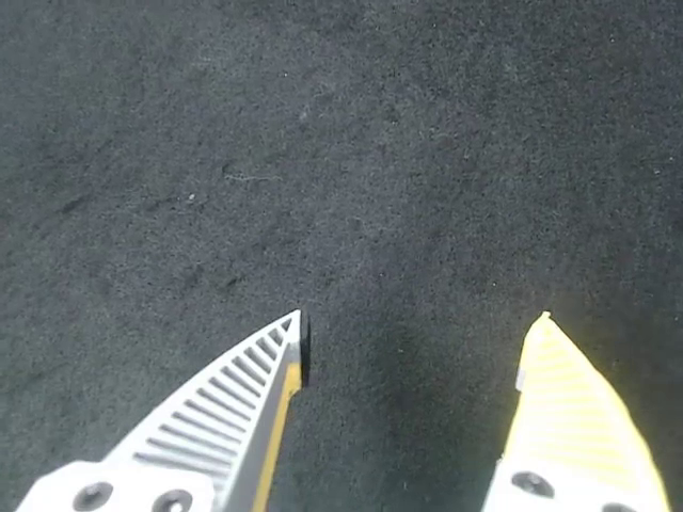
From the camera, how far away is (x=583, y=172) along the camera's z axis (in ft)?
0.55

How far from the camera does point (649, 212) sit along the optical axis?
0.16 meters

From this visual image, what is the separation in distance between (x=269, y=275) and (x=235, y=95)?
2.76 inches

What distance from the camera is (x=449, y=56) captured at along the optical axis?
181mm

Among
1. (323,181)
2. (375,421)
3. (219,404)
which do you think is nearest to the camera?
(219,404)

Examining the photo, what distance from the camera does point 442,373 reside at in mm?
152

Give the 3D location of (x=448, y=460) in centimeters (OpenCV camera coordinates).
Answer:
(3.3, 6.2, 14.6)

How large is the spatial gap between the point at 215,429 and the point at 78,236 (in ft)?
0.36

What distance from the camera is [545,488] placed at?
0.07 meters

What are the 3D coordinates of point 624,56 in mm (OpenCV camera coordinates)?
(106, -75, 180)

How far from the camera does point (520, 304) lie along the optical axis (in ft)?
0.52

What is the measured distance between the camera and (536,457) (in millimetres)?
82

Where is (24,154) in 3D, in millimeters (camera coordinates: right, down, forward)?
(-115, -37, 175)

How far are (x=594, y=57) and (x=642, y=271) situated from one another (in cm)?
8.2

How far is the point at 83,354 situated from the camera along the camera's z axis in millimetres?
156

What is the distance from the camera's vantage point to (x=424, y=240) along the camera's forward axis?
0.16 meters

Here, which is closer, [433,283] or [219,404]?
[219,404]

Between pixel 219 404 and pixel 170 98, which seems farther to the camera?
pixel 170 98

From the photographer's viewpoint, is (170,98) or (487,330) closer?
(487,330)

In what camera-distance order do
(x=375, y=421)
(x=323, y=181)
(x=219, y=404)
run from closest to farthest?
(x=219, y=404)
(x=375, y=421)
(x=323, y=181)

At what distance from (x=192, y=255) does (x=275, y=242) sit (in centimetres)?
2.9

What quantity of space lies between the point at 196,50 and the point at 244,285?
0.09m

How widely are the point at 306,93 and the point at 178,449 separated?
134 millimetres
